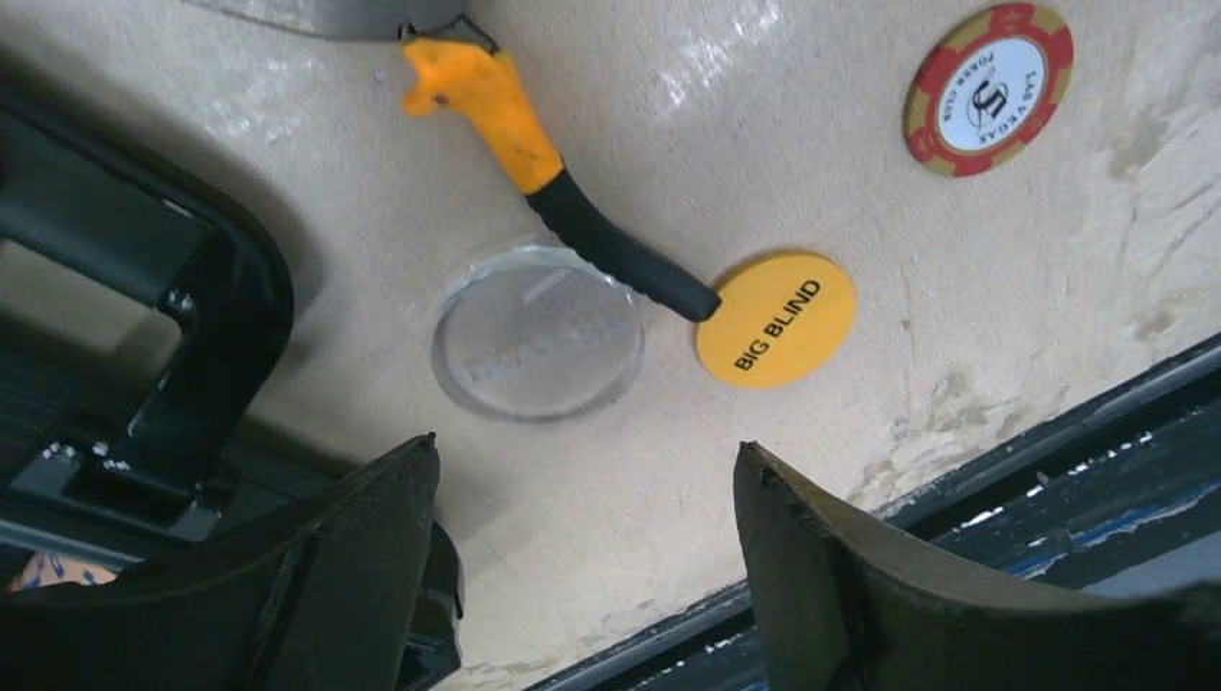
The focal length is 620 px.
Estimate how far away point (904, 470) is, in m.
0.244
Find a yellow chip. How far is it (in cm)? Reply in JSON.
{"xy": [778, 327], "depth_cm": 18.0}
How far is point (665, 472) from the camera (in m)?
0.220
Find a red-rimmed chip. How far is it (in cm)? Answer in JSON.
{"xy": [994, 75], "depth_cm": 14.3}
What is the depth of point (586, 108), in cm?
13.6
